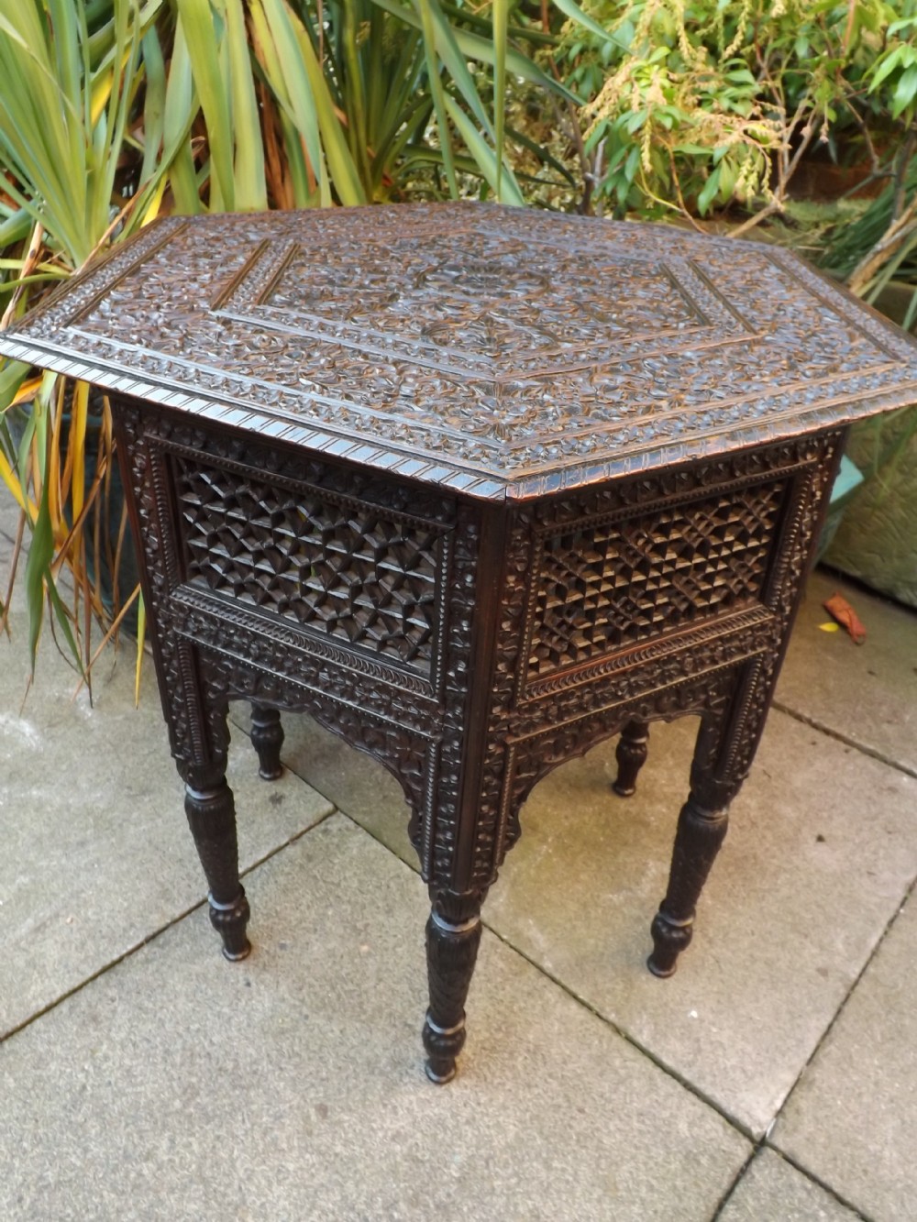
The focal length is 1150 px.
Of the geometric fretwork panel at (x=314, y=560) and the tapered leg foot at (x=450, y=978), the one sitting further away is the tapered leg foot.
From the viewpoint of this photo, the turned table leg at (x=711, y=804) is 109.9 cm away.
